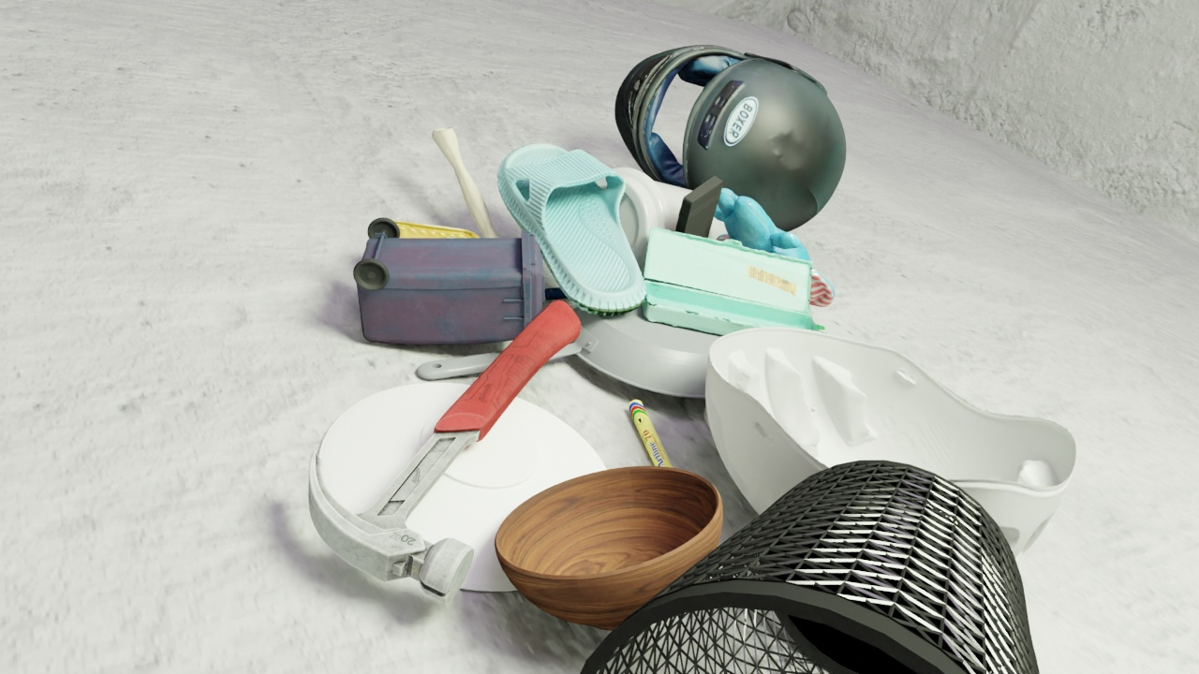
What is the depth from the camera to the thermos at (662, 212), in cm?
105.6
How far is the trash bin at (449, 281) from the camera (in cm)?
77.8
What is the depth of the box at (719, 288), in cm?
90.1
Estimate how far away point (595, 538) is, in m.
0.525
